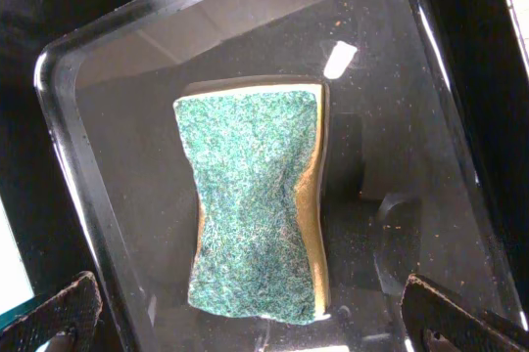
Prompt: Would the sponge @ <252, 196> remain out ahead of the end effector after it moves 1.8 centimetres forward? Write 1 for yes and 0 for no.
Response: 1

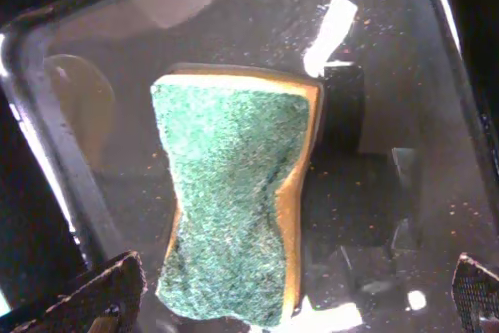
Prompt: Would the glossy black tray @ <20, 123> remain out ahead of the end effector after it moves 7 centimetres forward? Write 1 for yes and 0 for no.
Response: 0

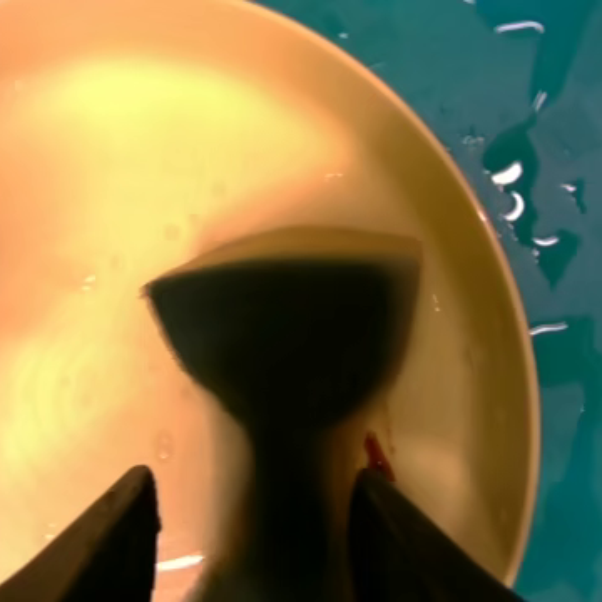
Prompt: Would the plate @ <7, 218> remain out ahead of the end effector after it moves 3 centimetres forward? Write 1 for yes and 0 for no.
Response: 1

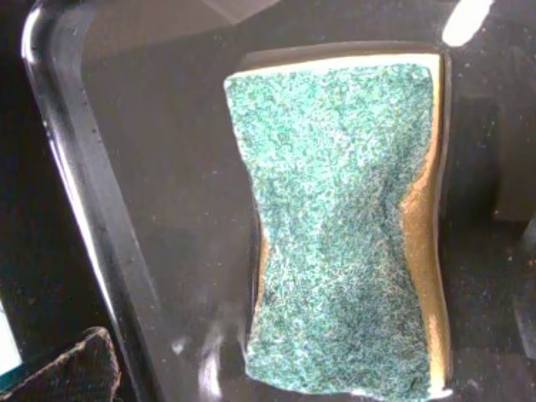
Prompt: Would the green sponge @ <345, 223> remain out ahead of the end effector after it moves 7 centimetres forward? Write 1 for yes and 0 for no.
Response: 0

